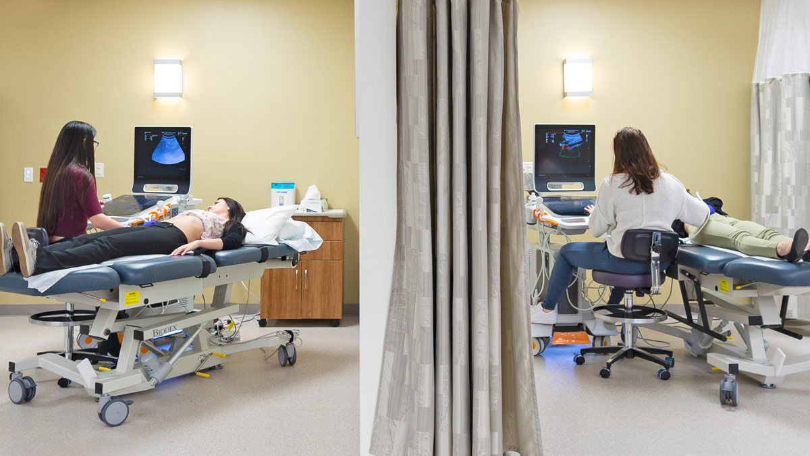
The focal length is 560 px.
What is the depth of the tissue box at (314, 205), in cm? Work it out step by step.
Edges: (298, 206), (328, 205)
Physical size: about 23.0 cm
Size in pixels = sqrt((328 - 298)^2 + (206 - 205)^2) = 30 px
Depth = focal length * physical size / size in pixels = 560 * 23.0 / 30 = 429.3 cm
